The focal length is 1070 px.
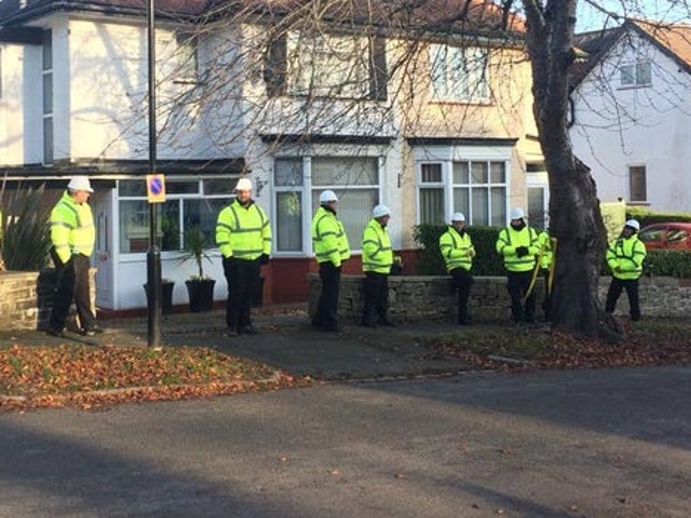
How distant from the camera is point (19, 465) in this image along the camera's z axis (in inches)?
274

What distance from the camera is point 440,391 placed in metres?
10.5

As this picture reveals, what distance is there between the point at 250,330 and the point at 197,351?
2.38 metres

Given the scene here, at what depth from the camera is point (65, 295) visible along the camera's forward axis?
12.9 metres

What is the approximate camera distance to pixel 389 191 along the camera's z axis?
21.9 metres

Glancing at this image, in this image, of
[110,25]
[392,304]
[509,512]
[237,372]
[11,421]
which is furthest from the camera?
[110,25]

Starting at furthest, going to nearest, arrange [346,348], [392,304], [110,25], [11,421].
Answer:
[110,25], [392,304], [346,348], [11,421]

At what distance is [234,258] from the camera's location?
1357cm

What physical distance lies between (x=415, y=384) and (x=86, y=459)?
4.53 metres

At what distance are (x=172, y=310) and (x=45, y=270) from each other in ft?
17.0

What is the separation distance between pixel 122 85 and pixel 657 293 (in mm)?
10752

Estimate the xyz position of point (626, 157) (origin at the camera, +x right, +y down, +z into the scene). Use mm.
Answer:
(9835, -3552, 37969)

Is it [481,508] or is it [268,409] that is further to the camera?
[268,409]

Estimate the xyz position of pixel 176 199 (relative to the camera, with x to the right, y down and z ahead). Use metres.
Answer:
(-3.15, -1.12, 19.82)

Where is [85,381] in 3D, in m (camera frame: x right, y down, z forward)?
(-2.42, 1.14, 9.82)

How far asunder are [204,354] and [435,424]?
3.38 metres

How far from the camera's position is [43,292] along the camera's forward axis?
13774 mm

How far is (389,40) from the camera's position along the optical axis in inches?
539

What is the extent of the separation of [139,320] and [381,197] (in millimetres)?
6622

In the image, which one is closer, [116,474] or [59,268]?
[116,474]

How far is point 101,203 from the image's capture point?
19.4 m

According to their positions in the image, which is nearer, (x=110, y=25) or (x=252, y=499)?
(x=252, y=499)

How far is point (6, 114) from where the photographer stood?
2042cm
